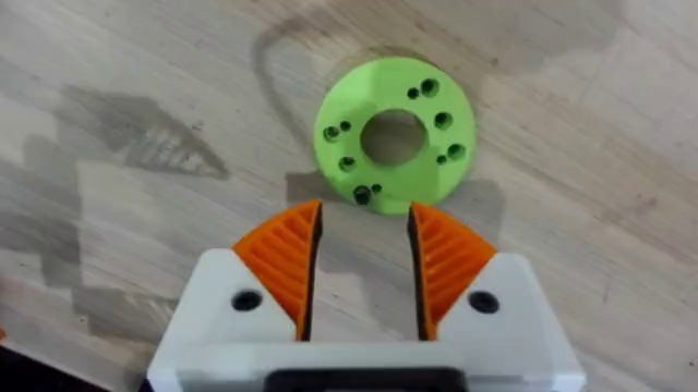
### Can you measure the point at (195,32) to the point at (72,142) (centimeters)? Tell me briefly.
~11 cm

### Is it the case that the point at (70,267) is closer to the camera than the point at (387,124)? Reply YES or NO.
NO.

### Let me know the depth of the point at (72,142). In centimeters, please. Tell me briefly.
Approximately 25 cm.

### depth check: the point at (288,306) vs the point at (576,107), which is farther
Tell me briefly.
Probably the point at (576,107).

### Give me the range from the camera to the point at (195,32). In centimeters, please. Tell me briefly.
Roughly 22 cm from the viewpoint.

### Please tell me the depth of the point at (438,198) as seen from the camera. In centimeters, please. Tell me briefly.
23 cm, roughly.

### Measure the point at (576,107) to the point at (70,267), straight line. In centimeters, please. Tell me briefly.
About 35 cm, straight-line.

